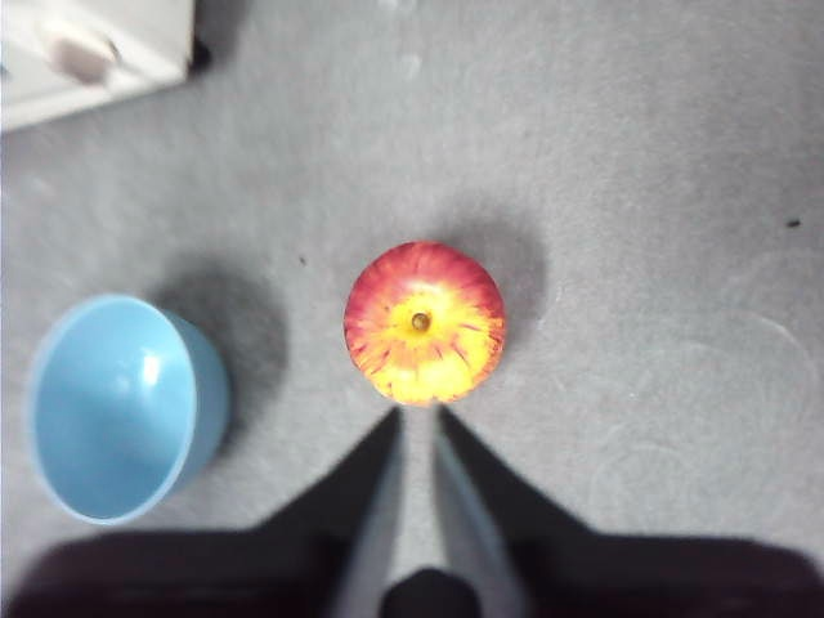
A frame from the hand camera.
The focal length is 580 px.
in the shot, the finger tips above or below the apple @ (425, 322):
Below
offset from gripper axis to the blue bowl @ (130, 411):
Left: 19 cm, down: 13 cm
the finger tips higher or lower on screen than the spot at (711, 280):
Lower
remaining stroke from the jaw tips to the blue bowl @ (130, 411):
21 cm
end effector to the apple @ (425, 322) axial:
12 cm
